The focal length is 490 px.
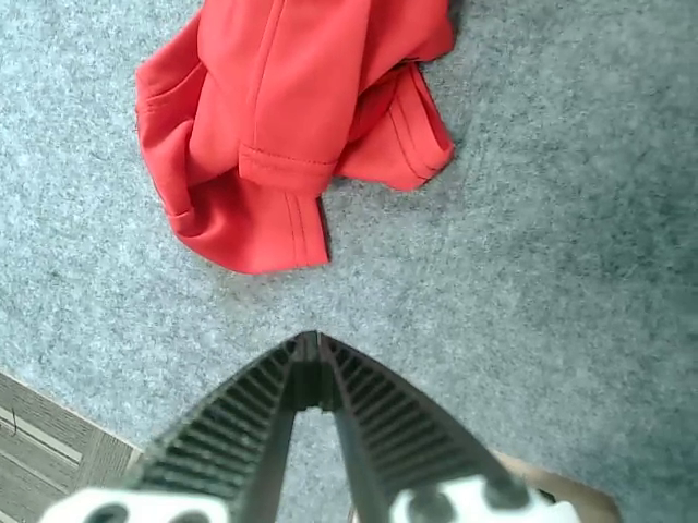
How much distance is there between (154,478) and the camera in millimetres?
83

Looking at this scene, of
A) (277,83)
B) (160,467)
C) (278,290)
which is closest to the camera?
(160,467)

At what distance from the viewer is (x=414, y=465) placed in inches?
3.30

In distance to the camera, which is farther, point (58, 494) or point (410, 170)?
point (58, 494)

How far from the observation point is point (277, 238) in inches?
10.81

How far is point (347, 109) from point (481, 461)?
0.177 m

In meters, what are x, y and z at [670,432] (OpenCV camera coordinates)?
(0.150, 0.079, 0.229)

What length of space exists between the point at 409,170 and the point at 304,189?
2.07 inches

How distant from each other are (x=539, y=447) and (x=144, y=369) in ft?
0.750

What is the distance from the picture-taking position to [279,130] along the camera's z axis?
22.9cm

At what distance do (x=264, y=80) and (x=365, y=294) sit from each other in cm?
12.0

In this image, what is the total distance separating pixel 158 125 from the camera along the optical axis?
0.244 meters

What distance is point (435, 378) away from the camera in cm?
25.7

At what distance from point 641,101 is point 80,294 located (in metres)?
0.335

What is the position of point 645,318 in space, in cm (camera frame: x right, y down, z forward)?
(14.1, 2.7, 23.4)

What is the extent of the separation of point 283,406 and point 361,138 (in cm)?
18.0

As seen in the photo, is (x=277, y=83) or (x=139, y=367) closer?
(x=277, y=83)

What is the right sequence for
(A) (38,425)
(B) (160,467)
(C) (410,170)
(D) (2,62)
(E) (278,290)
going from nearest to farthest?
1. (B) (160,467)
2. (C) (410,170)
3. (E) (278,290)
4. (D) (2,62)
5. (A) (38,425)

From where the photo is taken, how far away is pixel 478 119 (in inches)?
9.98

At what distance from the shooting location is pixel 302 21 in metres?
0.217

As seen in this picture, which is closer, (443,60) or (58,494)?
(443,60)

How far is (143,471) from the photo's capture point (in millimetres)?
84

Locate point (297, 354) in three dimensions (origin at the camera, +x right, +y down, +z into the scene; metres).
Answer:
(-0.013, 0.023, 0.124)
